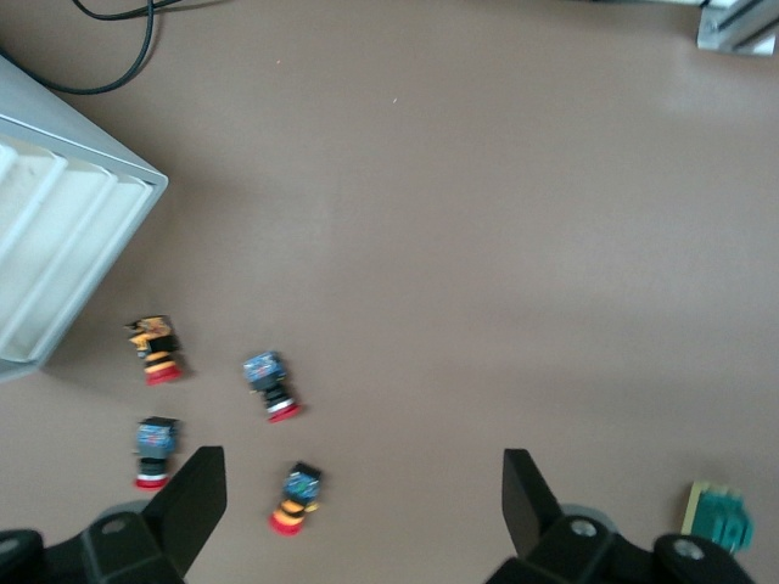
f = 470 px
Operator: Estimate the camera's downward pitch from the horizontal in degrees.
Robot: ~86°
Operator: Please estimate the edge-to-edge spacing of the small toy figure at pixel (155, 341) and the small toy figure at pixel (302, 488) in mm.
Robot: ~165mm
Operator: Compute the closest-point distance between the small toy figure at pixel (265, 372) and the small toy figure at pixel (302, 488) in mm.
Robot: ~55mm
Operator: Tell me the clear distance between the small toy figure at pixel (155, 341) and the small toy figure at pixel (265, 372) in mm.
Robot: ~66mm
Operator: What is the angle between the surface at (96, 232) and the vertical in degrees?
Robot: ~3°
